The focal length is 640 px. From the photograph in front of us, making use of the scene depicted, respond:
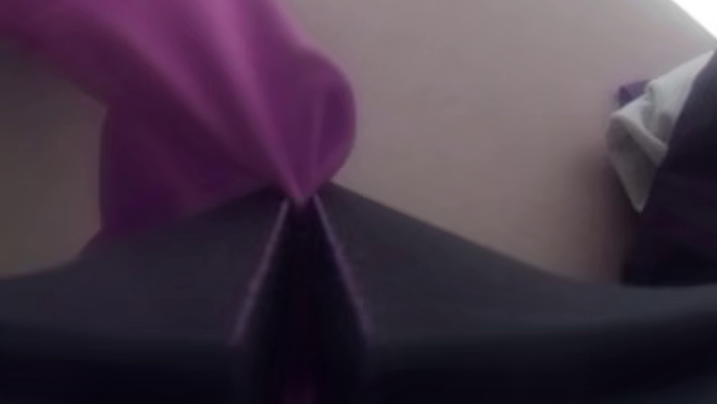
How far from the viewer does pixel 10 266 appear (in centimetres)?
22.6

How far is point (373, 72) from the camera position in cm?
31.7

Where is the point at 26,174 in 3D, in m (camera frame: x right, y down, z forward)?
(-0.137, -0.005, 0.239)

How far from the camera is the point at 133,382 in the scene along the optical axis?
1.62 inches

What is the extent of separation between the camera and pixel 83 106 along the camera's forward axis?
0.844 feet

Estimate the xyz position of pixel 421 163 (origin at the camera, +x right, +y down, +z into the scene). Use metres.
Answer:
(0.031, -0.018, 0.310)

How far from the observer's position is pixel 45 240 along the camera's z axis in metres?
0.235

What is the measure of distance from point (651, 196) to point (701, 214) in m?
0.033

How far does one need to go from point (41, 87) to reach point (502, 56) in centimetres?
24.7

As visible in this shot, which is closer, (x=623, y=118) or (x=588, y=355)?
(x=588, y=355)

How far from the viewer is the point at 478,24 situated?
13.92 inches

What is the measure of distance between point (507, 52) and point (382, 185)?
122 mm

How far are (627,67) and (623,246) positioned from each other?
0.128m

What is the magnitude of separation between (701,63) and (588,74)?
73 millimetres

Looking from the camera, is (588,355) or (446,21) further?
(446,21)

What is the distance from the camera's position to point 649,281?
0.276 metres

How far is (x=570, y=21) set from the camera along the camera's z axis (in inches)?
15.17

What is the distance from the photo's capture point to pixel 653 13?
0.423 m

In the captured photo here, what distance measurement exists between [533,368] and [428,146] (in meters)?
0.275

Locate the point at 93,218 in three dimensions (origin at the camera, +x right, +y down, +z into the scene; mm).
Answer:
(-107, 11, 245)
